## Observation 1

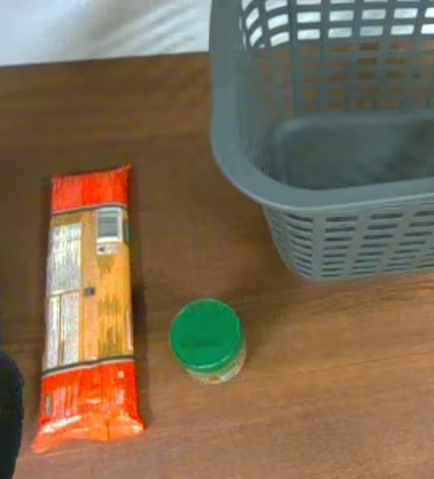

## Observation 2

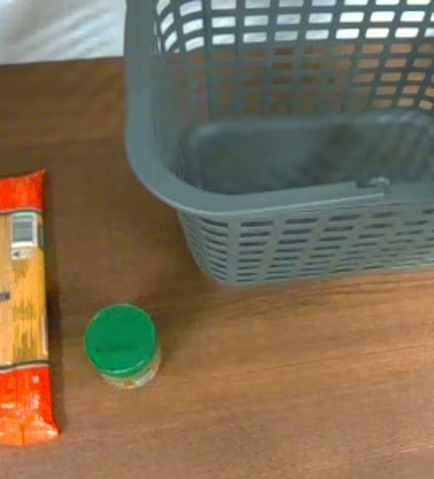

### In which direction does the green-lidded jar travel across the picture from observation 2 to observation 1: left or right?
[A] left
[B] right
[B]

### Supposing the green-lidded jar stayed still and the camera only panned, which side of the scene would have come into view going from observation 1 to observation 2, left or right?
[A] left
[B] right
[B]

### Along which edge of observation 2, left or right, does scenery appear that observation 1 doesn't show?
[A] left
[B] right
[B]

